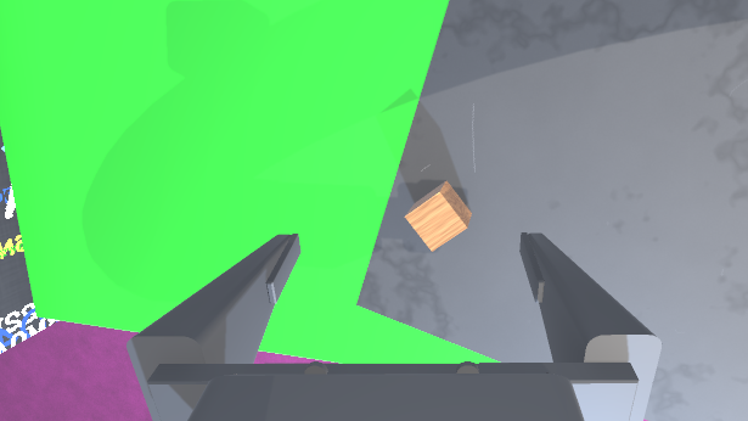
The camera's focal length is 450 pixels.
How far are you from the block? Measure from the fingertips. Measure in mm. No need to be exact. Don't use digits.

forty-six millimetres

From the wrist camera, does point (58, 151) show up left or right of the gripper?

left

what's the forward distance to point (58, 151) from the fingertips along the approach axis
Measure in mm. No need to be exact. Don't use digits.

one hundred nine millimetres

